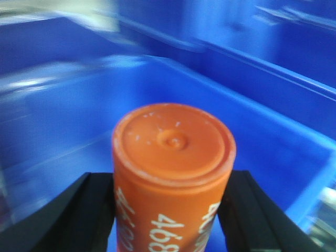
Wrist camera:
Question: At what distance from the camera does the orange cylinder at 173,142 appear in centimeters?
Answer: 8.8 cm

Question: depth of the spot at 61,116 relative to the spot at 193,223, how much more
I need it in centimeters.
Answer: 39.3 cm

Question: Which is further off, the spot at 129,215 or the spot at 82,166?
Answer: The spot at 82,166

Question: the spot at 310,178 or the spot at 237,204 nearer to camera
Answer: The spot at 237,204

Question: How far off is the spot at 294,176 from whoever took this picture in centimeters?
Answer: 38.8 cm

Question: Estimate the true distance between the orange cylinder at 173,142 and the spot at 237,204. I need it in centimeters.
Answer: 3.0 cm

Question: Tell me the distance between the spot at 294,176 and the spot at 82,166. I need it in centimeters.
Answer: 37.4 cm

